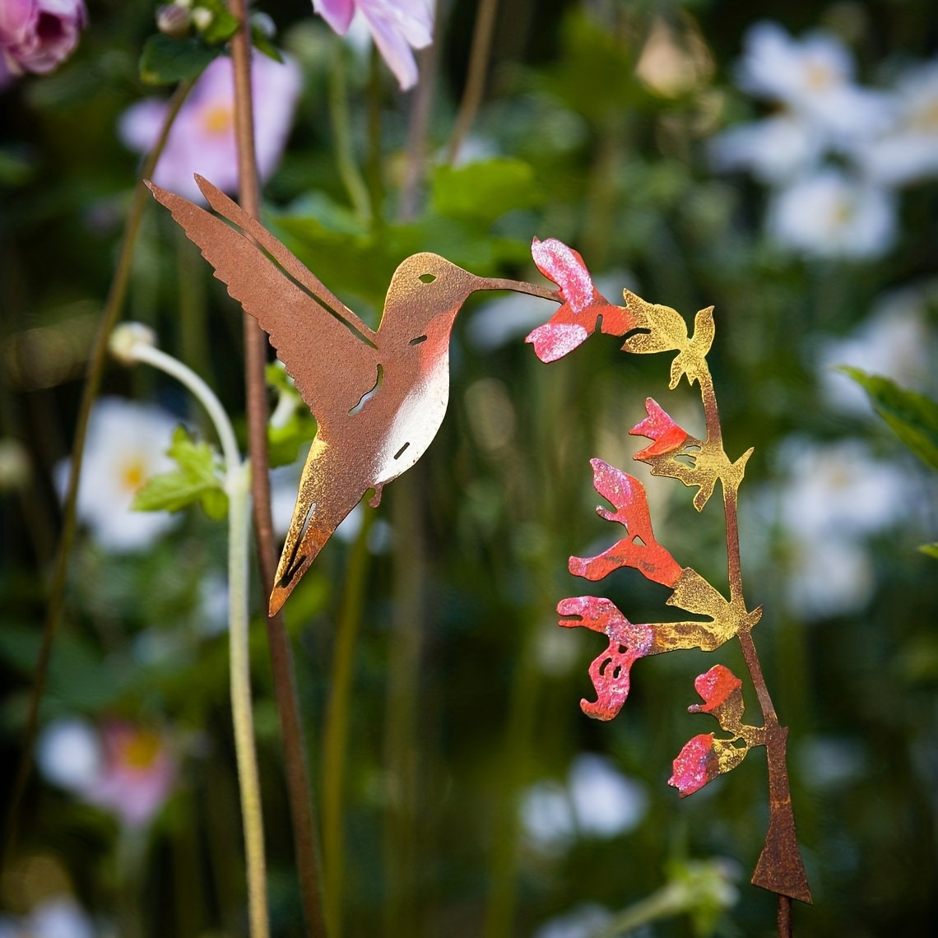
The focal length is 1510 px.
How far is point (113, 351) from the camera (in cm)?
69.3
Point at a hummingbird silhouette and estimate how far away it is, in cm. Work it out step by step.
Pixel: (342, 363)
Edges: (196, 175), (380, 498)
Apparent size = √((380 − 196)² + (498 − 175)²) = 372 px
Actual size ≈ 14.0 cm
Depth = focal length × actual size ÷ apparent size = 1510 × 14.0 ÷ 372 = 56.8 cm
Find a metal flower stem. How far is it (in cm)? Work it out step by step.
Pixel: (779, 828)
Edges: (704, 364), (789, 931)
Apparent size = √((789 − 704)² + (931 − 364)²) = 573 px
Actual size ≈ 21.5 cm
Depth = focal length × actual size ÷ apparent size = 1510 × 21.5 ÷ 573 = 56.7 cm
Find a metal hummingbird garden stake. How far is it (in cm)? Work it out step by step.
Pixel: (412, 406)
Edges: (198, 181), (805, 879)
Apparent size = √((805 − 198)² + (879 − 181)²) = 925 px
Actual size ≈ 34.9 cm
Depth = focal length × actual size ÷ apparent size = 1510 × 34.9 ÷ 925 = 57.0 cm
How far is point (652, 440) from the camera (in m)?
0.590
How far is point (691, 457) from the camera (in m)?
0.583
